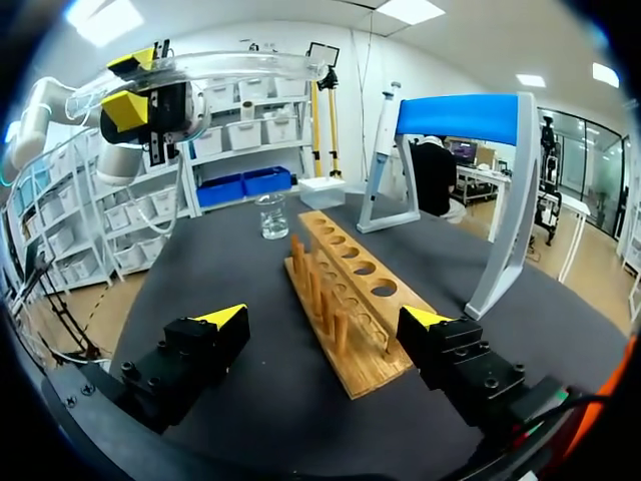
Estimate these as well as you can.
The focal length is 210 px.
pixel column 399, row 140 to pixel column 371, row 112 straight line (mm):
2499
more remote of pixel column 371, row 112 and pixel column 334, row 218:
pixel column 371, row 112
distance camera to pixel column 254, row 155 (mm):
2131
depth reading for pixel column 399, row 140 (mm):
387
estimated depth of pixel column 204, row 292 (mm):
289
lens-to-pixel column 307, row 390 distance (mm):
154
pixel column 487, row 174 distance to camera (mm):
1268
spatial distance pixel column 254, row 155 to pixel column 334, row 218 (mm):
1972
